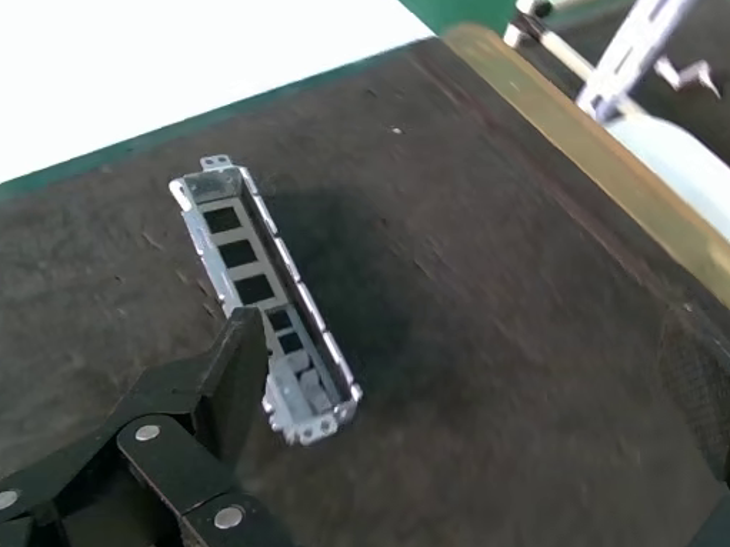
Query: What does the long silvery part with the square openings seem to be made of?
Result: Thin sheet metal
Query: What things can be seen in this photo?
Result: A slotted metal frame, black gripper fingers, a dark work surface, a yellowish edge strip, a white panel
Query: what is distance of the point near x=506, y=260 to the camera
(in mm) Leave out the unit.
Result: 313
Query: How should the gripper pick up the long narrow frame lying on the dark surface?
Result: Grip it gently across its narrow width near the middle, so that the thin walls don't bend.
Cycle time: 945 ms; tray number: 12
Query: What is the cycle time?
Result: The cycle time is 945 ms.
